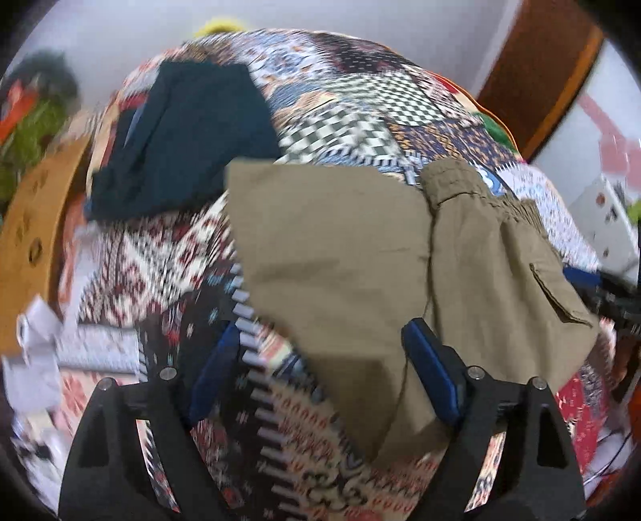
(1) Is pixel [422, 282] further back in the scene than pixel [128, 148]? Write 1 for yes and 0 for no.
Solution: 0
(2) Estimate the true distance between the dark teal garment at [188, 136] and pixel [373, 314].
Solution: ~299 mm
(3) Is pixel [260, 292] more remote from the camera than pixel [280, 152]? Write 1 for yes and 0 for no.
Solution: 0
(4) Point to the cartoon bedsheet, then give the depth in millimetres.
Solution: not in this picture
